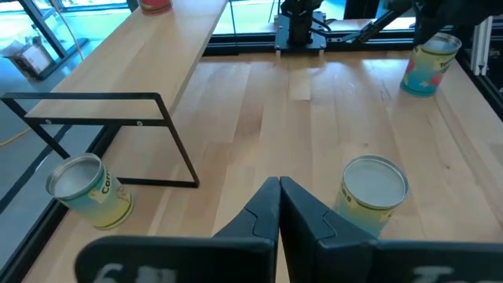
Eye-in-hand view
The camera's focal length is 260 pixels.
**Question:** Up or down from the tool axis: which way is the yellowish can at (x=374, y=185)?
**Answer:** Move the gripper down.

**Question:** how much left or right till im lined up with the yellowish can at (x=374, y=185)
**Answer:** I'd say 122 millimeters to the right.

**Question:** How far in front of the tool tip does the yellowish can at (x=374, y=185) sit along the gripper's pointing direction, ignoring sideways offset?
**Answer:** 150 millimeters more.

